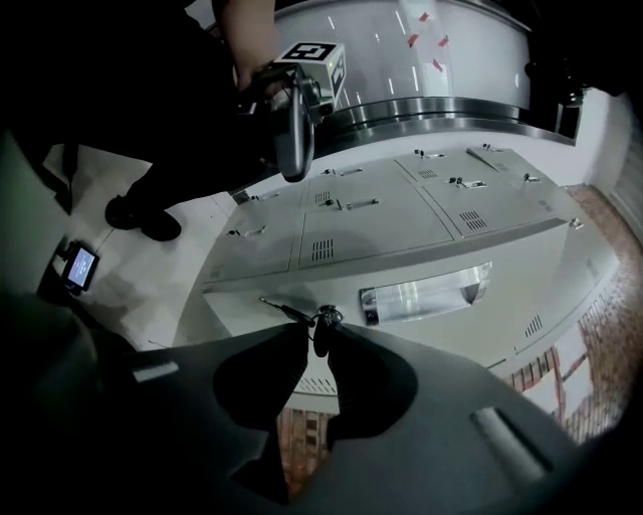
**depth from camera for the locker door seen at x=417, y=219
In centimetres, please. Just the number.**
40.7

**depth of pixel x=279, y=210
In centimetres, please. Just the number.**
66.8

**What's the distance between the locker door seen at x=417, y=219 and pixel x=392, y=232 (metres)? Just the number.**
0.097

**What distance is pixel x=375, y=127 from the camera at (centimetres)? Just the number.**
62.5

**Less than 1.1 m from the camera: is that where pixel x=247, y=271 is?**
Yes.

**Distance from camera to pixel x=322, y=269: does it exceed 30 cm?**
Yes.

